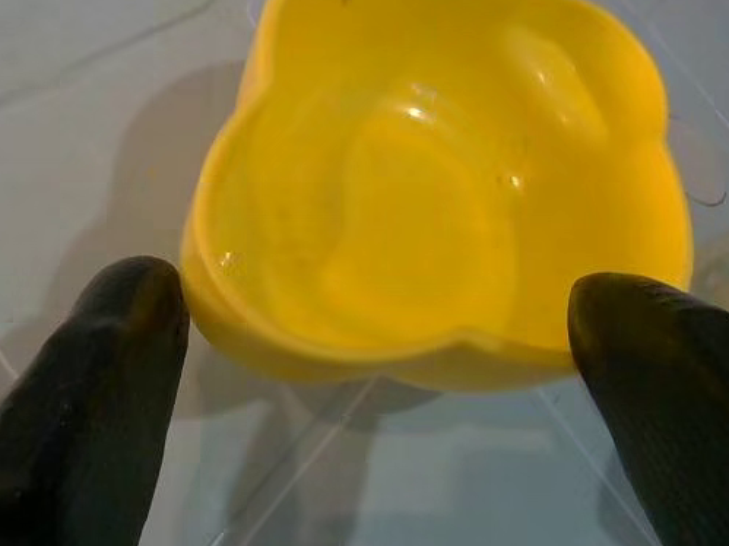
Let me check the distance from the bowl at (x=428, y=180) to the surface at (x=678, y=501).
about 4.3 inches
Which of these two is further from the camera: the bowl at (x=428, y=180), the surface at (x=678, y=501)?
the bowl at (x=428, y=180)
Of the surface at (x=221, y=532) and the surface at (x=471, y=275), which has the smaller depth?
the surface at (x=221, y=532)
